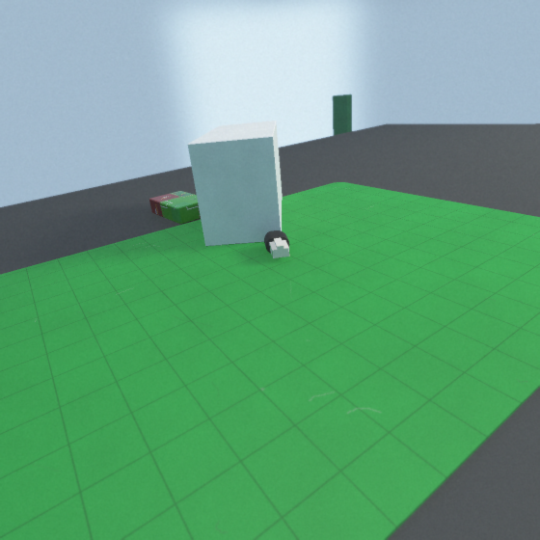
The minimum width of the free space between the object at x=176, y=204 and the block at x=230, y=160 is 1 cm.
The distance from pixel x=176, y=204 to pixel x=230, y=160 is 11 cm.
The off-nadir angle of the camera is 64°.
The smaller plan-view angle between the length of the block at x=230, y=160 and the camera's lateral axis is 88°.
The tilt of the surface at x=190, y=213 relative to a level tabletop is 90°.
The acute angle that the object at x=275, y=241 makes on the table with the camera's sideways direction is 83°.
